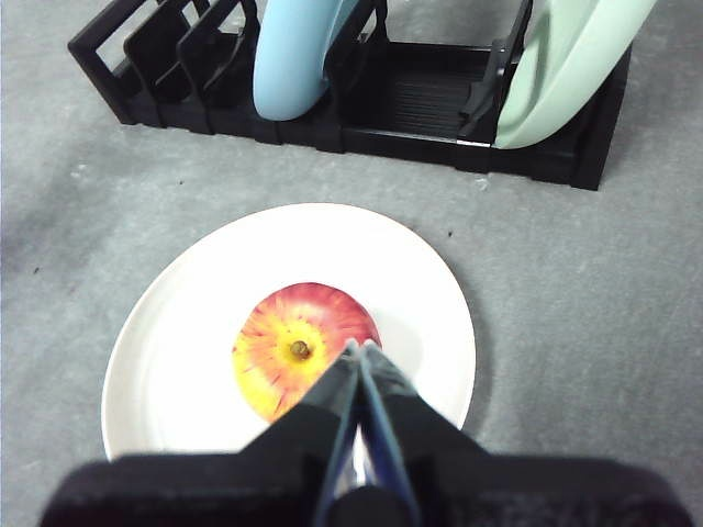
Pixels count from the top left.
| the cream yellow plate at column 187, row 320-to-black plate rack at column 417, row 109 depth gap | 78 millimeters |
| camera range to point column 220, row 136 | 414 millimeters |
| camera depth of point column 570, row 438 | 239 millimeters |
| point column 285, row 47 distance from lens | 269 millimeters |
